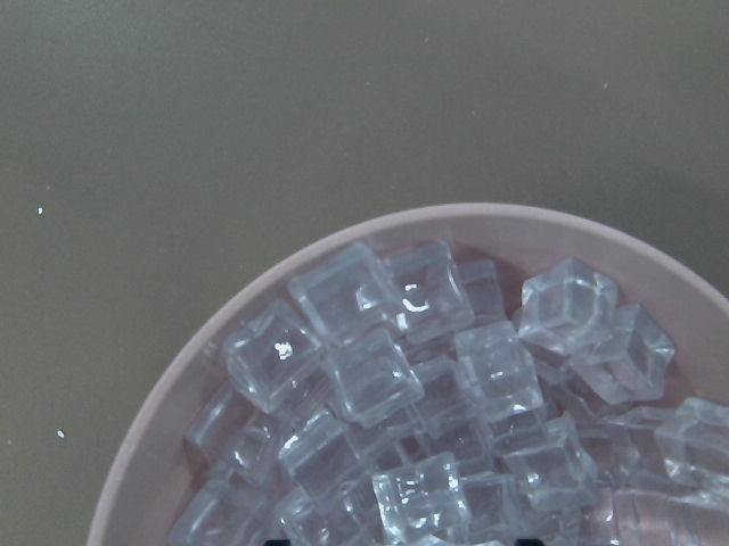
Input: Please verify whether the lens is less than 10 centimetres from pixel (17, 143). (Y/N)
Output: N.
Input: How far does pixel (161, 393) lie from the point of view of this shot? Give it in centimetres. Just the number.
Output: 12.7
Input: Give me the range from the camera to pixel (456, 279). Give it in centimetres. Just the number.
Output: 16.1
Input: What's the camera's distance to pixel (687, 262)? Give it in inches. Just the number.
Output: 10.0
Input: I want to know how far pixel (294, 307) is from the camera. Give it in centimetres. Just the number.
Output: 14.7
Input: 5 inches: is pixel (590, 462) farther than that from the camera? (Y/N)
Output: Y.
